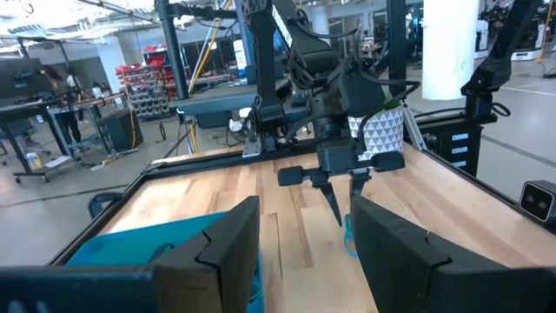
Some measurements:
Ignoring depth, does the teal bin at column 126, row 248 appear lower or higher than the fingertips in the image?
In the image, the teal bin at column 126, row 248 appears lower than the fingertips.

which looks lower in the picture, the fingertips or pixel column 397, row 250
In the picture, pixel column 397, row 250 appears lower than the fingertips.

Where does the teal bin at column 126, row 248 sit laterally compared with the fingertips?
Probably 9.8 inches to the left.

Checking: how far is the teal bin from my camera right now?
It's 17.0 inches away.

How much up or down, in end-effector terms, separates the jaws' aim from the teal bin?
Jog 8.7 inches down.

